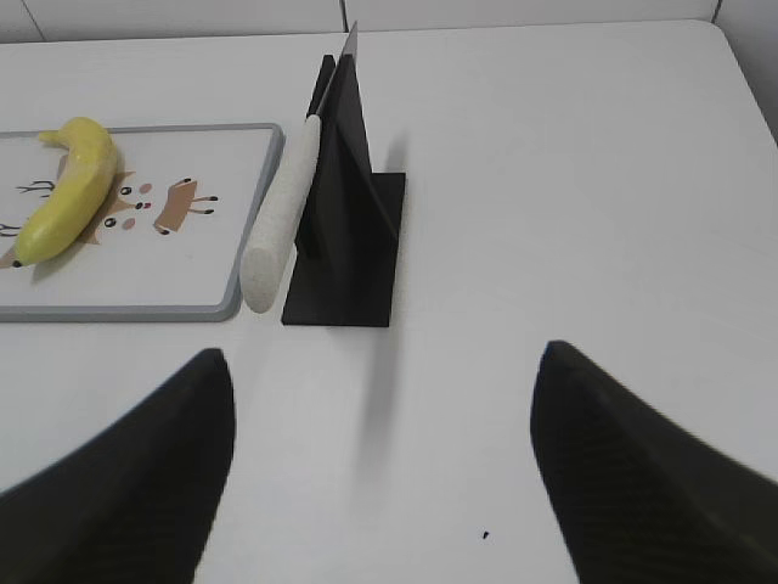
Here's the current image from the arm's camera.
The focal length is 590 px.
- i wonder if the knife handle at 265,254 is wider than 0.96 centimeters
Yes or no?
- yes
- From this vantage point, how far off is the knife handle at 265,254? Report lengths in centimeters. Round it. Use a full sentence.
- The knife handle at 265,254 sits 27 centimeters from the camera.
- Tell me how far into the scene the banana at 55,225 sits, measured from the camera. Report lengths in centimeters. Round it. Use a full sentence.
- Looking through the camera, the banana at 55,225 is about 46 centimeters away.
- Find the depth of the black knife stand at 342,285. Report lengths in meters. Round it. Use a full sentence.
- The camera is separated from the black knife stand at 342,285 by 0.40 meters.
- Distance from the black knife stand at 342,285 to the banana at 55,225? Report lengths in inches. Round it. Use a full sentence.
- Taking depth into account, the banana at 55,225 and the black knife stand at 342,285 are 9 inches apart.
